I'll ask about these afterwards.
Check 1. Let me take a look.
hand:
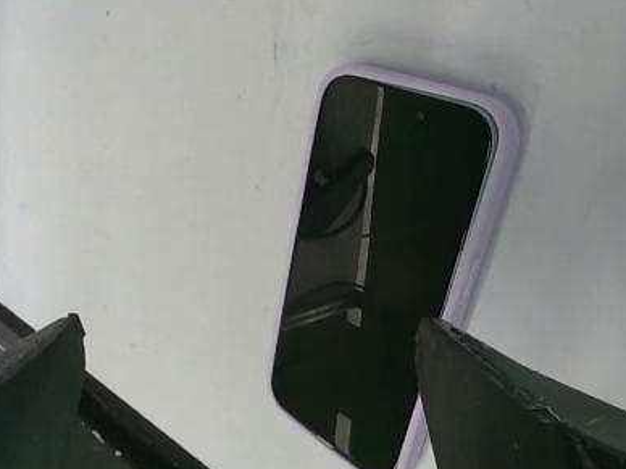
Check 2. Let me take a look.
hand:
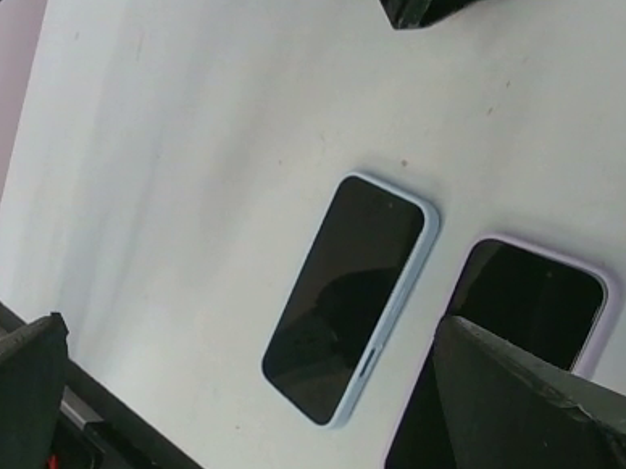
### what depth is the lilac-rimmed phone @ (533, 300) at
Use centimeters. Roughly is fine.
31 cm

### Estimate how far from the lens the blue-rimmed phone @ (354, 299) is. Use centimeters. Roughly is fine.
38 cm

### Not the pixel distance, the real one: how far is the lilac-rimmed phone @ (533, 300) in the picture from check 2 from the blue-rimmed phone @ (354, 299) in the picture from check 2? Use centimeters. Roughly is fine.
11 cm

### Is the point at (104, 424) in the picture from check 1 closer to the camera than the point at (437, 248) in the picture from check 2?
No

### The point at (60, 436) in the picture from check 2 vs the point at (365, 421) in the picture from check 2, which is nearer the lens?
The point at (365, 421) in the picture from check 2

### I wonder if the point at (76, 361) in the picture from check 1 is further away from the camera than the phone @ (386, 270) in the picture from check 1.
No

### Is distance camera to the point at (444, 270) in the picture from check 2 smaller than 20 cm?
No

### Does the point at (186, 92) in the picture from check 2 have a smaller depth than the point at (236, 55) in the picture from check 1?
No

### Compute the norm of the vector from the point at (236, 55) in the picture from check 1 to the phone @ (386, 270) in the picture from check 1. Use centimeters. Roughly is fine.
12 cm

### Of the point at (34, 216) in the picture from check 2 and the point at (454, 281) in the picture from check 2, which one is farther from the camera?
The point at (34, 216) in the picture from check 2

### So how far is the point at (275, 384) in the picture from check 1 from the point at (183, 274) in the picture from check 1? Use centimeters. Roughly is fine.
9 cm

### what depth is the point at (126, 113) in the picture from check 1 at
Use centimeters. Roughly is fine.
34 cm

